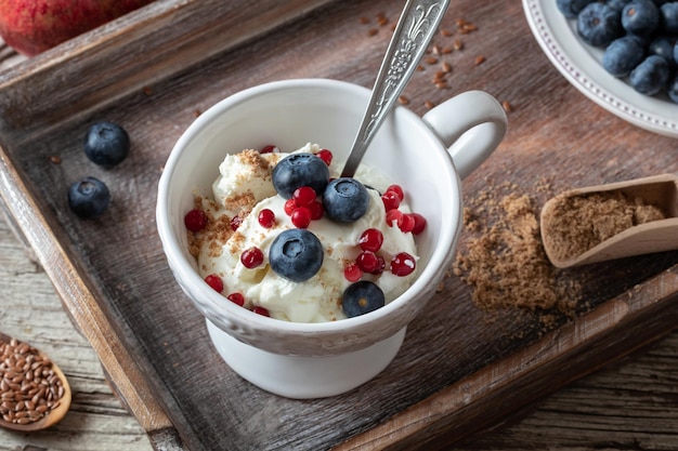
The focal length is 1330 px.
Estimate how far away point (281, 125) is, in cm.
47.5
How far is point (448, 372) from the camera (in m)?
0.482
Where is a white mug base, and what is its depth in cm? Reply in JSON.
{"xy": [305, 367], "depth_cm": 47.0}
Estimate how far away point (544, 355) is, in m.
0.472
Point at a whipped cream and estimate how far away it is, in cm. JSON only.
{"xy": [335, 239], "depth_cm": 43.4}
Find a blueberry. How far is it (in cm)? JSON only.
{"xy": [300, 174], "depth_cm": 43.3}
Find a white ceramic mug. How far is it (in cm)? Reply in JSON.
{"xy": [335, 131], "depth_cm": 47.7}
